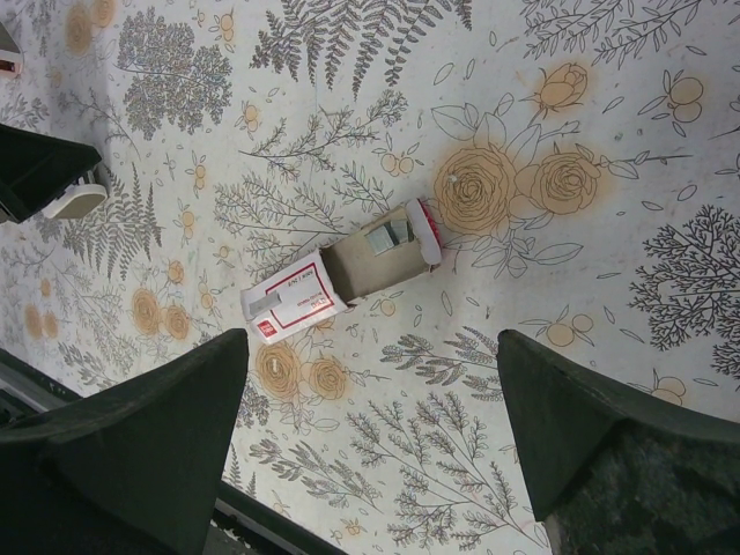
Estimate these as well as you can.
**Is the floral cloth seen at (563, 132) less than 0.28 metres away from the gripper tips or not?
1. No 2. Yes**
2

